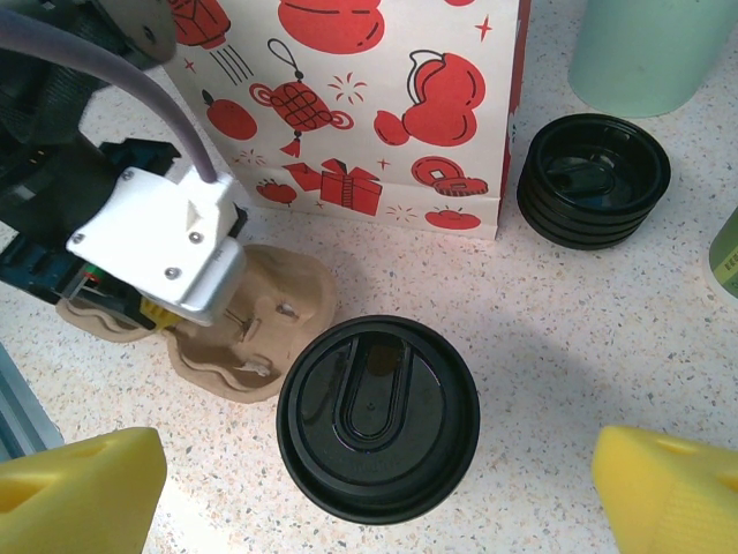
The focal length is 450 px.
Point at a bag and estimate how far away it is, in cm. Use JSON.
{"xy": [364, 110], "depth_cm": 26.1}
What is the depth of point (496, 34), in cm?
19.8
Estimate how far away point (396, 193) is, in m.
0.33
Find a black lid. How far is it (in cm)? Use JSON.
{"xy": [377, 410], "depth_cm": 18.7}
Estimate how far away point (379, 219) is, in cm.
36.5
